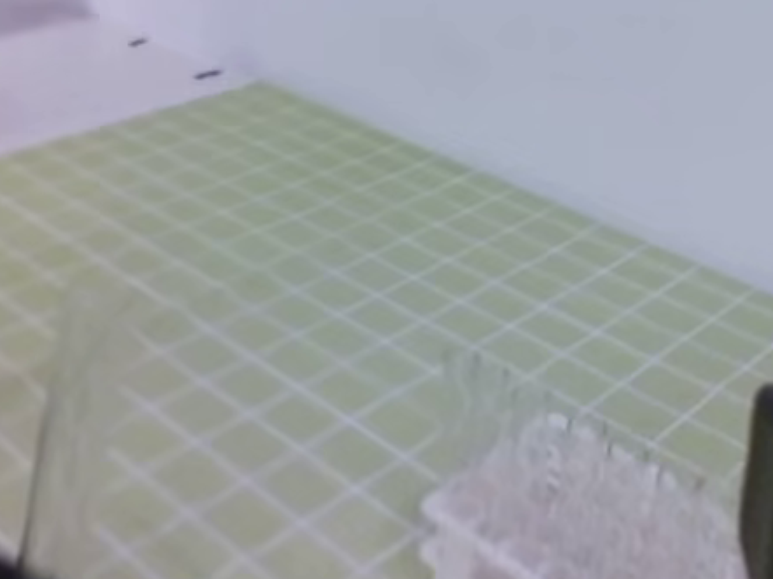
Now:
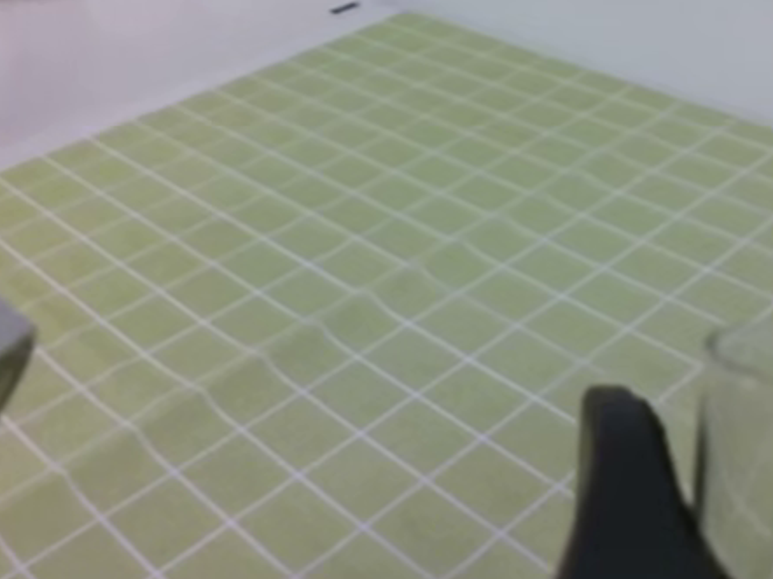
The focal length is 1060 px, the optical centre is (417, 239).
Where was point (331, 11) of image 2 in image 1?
[194, 76]
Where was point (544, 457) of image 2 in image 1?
[295, 430]
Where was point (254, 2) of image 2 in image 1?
[125, 63]
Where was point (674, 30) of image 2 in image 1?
[469, 113]
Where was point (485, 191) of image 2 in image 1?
[294, 231]
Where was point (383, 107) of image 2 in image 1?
[223, 159]
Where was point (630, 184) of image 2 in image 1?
[415, 233]
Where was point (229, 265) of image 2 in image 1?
[64, 277]
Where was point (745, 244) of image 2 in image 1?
[494, 283]
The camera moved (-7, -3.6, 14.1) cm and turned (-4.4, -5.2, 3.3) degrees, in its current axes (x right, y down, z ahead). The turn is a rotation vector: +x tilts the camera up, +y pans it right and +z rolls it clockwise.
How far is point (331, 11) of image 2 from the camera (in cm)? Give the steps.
Same point in image 1: (194, 76)
Lens distortion: small
With the camera's turn undone = (194, 76) rotated by (4.4, 5.2, -3.3) degrees = (279, 5)
Parallax in x = 279 - 331 = -52 px
Pixels from centre = 279 - 417 = -138 px
Depth = (focal length * move right - pixels from centre * move ahead) / parallax = (1060 * (-7) - (-138) * 14.1) / (-52) = (-7420 - (-1945.8)) / (-52) = -5474.2 / (-52) = 105.3 cm
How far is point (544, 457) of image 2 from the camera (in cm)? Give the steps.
Same point in image 1: (295, 430)
Lens distortion: small
With the camera's turn undone = (295, 430) rotated by (4.4, 5.2, -3.3) degrees = (401, 350)
Parallax in x = 401 - 544 = -143 px
Pixels from centre = 401 - 417 = -16 px
Depth = (focal length * move right - pixels from centre * move ahead) / parallax = (1060 * (-7) - (-16) * 14.1) / (-143) = (-7420 - (-225.6)) / (-143) = -7194.4 / (-143) = 50.3 cm
